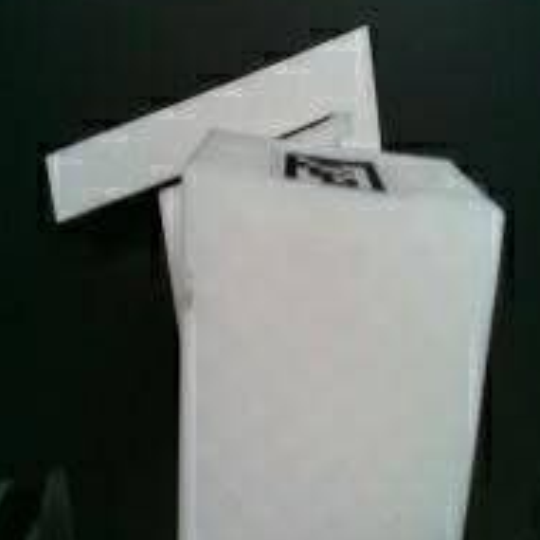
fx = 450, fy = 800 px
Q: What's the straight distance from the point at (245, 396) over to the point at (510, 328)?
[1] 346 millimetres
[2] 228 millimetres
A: 2
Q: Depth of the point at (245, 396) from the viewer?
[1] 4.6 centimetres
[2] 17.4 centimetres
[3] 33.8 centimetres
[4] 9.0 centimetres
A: 4
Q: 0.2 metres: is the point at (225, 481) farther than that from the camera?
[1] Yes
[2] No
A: 2
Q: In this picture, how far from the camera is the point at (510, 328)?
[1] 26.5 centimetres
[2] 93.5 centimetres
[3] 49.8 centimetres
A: 1
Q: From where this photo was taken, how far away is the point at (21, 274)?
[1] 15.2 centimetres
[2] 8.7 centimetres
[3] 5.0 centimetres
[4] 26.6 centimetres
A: 4
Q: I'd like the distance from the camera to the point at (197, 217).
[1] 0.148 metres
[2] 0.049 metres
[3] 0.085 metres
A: 3
